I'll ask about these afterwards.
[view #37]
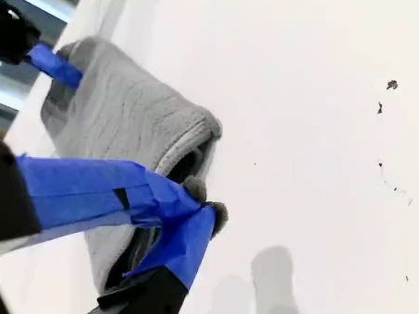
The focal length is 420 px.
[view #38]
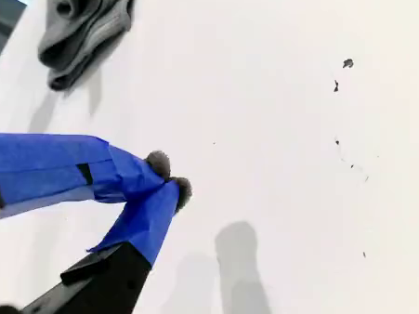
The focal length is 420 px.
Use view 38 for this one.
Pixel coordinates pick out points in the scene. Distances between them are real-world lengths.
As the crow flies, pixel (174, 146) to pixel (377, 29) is 4.1 inches.
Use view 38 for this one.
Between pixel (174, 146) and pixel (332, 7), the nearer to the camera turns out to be pixel (332, 7).
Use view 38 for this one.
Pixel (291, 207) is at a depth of 5.6 inches.
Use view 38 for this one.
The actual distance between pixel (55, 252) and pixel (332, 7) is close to 8.0 inches.
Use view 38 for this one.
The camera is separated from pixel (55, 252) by 10.0 inches.
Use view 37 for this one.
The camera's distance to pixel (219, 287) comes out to 6.6 inches.
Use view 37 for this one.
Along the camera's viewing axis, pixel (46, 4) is 108.0 inches out.
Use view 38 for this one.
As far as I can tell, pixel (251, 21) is 7.4 inches from the camera.
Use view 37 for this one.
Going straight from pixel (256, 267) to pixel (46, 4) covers 116.5 inches.
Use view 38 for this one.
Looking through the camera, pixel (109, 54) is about 11.7 inches away.
